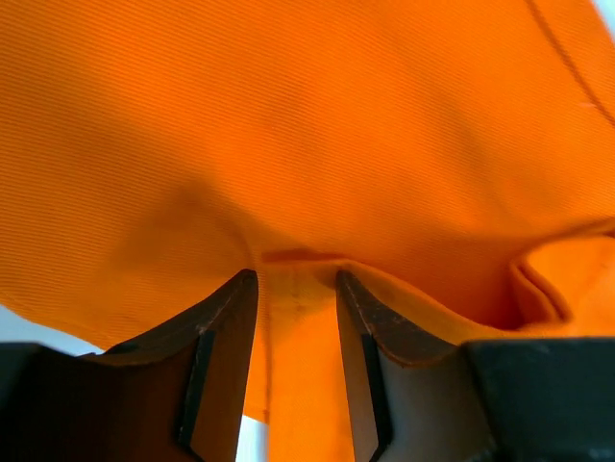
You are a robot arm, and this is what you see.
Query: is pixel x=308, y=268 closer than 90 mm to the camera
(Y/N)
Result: N.
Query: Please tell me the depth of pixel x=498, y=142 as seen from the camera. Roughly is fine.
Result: Approximately 156 mm.
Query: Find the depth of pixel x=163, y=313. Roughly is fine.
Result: Approximately 147 mm.
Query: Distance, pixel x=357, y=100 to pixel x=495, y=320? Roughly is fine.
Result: Approximately 129 mm.
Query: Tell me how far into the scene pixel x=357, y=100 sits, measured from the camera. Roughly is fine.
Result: Approximately 135 mm.
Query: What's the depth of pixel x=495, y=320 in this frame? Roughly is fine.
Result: Approximately 186 mm.
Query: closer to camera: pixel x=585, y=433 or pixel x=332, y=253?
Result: Pixel x=585, y=433.
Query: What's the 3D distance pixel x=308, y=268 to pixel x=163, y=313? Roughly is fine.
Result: Approximately 60 mm.
